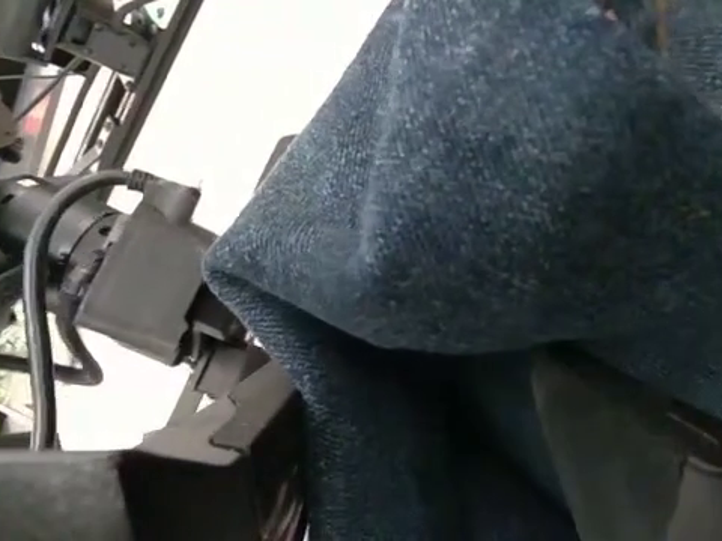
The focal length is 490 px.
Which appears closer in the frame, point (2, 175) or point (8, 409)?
point (2, 175)

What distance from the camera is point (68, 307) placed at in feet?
0.69

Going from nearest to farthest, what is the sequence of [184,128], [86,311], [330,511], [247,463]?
[247,463]
[330,511]
[86,311]
[184,128]

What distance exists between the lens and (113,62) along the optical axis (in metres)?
0.43

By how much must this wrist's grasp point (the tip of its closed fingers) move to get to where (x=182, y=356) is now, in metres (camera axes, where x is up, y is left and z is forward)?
(-0.018, 0.092, 0.103)

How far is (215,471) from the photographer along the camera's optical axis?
0.05m

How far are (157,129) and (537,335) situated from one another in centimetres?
48.1

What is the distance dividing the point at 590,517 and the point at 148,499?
72mm

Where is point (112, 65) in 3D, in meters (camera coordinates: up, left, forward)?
(0.179, 0.217, 0.434)

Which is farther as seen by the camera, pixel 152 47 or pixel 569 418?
pixel 152 47

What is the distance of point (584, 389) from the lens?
0.261ft

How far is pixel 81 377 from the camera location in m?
0.24

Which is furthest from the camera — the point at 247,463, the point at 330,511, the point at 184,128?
the point at 184,128

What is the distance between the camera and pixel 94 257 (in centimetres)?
21.3

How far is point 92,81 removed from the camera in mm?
497

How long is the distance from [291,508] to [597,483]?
0.162 ft

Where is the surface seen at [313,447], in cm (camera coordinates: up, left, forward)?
(-3.0, 0.8, 8.2)

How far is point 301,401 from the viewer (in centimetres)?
7.8

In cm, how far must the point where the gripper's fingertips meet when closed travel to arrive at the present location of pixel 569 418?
3.2

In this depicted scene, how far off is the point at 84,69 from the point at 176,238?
15.08 inches

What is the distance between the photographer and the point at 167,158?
1.498 feet

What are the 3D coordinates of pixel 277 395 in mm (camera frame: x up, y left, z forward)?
(-19, 12, 74)

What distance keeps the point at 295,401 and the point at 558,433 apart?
0.05 meters

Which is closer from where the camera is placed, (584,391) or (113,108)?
(584,391)

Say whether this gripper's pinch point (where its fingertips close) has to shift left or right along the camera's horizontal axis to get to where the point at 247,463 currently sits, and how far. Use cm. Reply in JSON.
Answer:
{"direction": "left", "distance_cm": 3.0}

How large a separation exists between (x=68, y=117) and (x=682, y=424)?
1.937ft

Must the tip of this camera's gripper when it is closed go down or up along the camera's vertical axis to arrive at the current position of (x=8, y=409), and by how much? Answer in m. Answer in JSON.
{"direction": "down", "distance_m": 0.118}
